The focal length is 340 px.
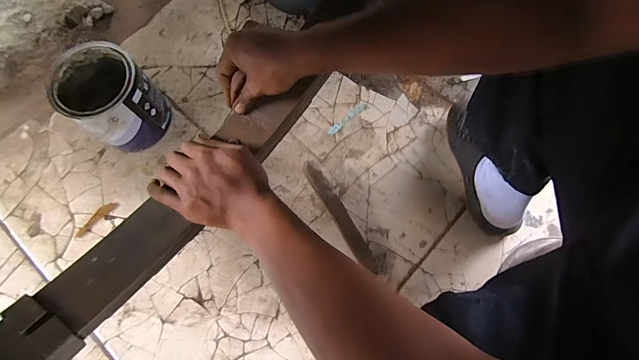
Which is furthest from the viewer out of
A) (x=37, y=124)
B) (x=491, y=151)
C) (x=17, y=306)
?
(x=37, y=124)

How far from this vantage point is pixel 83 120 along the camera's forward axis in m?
0.557

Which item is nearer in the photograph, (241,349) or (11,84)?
(241,349)

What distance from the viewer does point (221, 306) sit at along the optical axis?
62.2 centimetres

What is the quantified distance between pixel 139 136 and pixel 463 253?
2.107 feet

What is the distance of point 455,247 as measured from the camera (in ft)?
2.060

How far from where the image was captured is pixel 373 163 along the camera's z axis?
2.261ft

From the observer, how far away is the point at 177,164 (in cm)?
40.6

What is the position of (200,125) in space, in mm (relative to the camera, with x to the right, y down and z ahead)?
(-248, -113, 716)

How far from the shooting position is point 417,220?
65.2cm

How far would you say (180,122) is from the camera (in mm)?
710

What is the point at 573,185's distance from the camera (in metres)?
0.468

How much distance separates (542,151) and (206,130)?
60.2cm

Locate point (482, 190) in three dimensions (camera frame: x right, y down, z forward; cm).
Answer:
(27.5, 1.8, 57.9)

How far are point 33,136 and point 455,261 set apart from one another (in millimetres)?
862

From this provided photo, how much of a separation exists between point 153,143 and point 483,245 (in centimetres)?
66.7

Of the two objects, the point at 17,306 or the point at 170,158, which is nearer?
the point at 17,306

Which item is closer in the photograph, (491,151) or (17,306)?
(17,306)

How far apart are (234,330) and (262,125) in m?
0.383

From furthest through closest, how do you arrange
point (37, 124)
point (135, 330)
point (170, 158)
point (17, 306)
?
point (37, 124), point (135, 330), point (170, 158), point (17, 306)

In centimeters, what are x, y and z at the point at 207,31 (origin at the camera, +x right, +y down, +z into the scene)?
(-25.1, -33.0, 76.6)

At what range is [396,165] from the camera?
2.254 ft

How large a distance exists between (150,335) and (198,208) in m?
0.364
